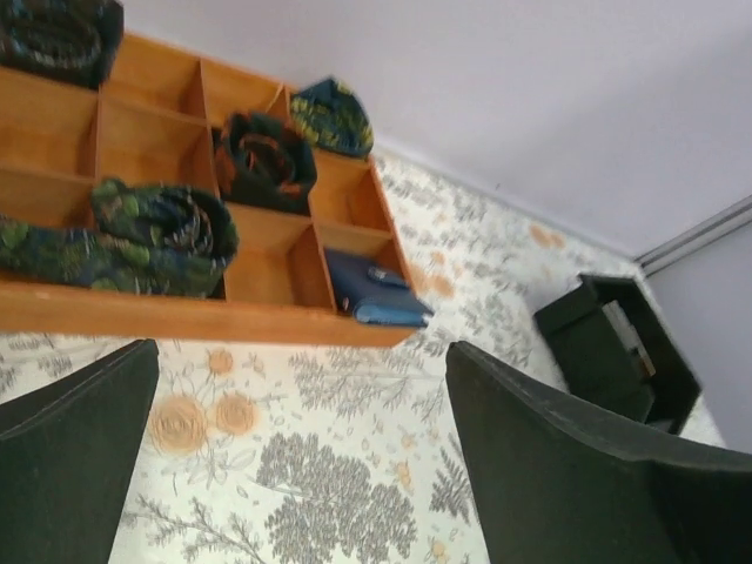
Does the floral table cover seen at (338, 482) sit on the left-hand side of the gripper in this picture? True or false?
False
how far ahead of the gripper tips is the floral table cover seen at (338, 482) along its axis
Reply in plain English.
Along the gripper's pointing direction, the floral table cover seen at (338, 482) lies ahead of the fingertips by 4.3 cm.
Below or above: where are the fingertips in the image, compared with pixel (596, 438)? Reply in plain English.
In the image, the fingertips are above pixel (596, 438).
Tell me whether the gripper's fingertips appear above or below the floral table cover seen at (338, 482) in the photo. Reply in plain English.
In the photo, the gripper's fingertips are above the floral table cover seen at (338, 482).
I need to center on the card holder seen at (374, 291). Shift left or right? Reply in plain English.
In this image, the card holder seen at (374, 291) sits on the gripper's right.
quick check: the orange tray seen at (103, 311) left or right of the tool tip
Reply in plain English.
Relative to my fingers, the orange tray seen at (103, 311) is on my left.
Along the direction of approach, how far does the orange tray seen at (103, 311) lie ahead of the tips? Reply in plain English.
The orange tray seen at (103, 311) lies ahead of the gripper tips, along the gripper axis, by 10.2 cm.
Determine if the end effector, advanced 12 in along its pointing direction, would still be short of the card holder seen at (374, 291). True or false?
False
